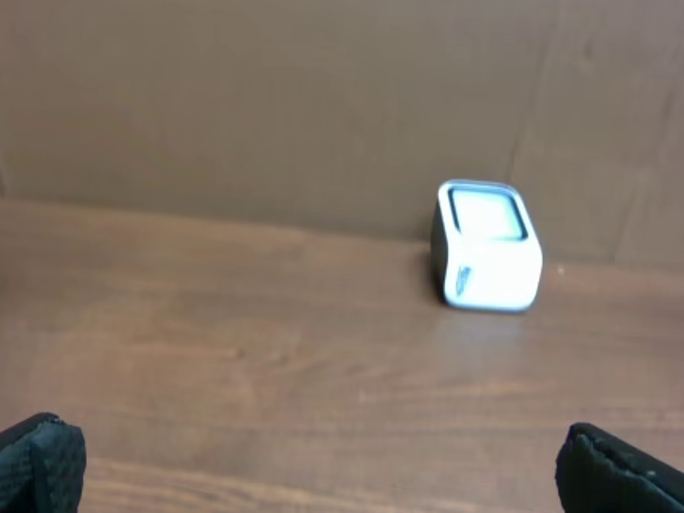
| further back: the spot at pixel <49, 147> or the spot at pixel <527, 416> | The spot at pixel <49, 147>. |
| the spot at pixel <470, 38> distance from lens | 0.541 meters. |
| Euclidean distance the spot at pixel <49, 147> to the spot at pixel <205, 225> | 0.237 meters. |
